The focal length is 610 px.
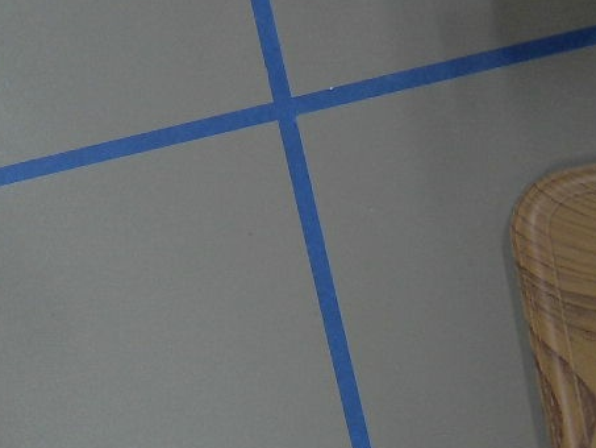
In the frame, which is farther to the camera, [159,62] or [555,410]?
[159,62]

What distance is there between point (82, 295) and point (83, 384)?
0.05m

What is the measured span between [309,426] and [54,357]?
14.5cm

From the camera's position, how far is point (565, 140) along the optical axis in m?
0.33

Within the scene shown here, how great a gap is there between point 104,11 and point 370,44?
14.6 centimetres

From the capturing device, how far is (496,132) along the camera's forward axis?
0.33 metres

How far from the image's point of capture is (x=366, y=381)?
326 mm

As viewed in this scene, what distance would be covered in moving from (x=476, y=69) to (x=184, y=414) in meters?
0.24

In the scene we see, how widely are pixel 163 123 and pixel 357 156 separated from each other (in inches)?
4.19

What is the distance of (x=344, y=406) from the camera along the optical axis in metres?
0.33

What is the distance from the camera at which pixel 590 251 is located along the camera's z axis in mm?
314

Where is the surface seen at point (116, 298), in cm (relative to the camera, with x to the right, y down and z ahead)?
(-9.9, 4.1, 33.0)

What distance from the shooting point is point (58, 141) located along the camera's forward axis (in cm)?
33.4

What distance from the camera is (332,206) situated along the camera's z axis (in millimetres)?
331

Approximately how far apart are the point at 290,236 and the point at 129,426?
0.14 m

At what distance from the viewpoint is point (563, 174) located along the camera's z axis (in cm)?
32.3

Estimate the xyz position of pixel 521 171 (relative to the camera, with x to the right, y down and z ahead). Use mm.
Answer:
(119, -27, 331)

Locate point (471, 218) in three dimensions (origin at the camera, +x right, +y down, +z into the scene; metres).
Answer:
(0.092, -0.003, 0.330)

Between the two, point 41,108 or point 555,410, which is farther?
point 41,108

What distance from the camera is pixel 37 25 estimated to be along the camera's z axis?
33.7 centimetres
